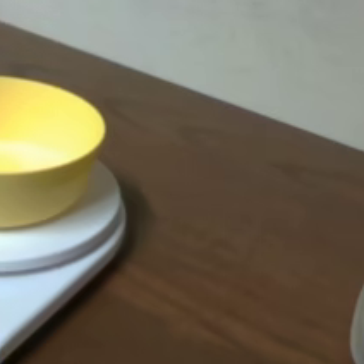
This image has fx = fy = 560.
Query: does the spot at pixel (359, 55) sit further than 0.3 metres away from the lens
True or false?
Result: True
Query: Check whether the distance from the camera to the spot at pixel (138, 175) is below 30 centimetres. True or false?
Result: False
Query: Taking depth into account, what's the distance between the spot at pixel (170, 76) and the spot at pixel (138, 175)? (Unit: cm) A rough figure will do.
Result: 22
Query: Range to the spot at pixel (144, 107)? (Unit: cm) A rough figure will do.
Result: 59
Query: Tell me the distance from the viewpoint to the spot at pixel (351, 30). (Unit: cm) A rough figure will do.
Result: 54
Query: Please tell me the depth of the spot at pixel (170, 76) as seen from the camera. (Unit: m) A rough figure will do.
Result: 0.66
